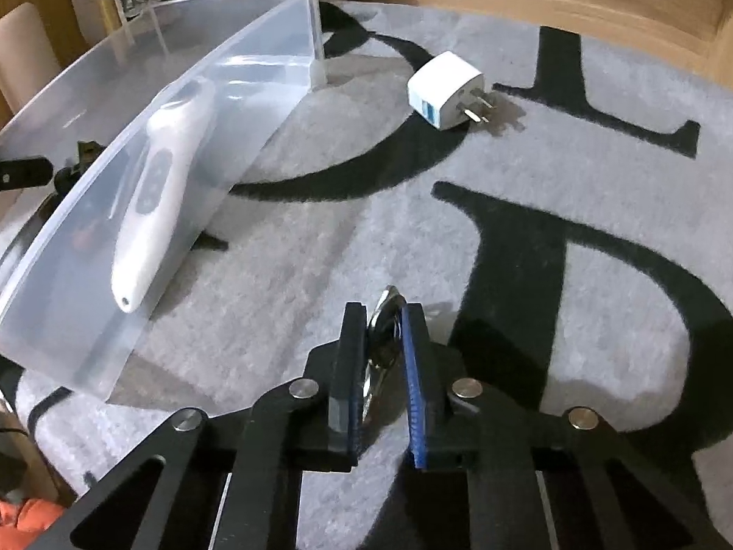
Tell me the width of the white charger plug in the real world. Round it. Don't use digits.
five centimetres
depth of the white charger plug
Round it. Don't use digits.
twenty centimetres
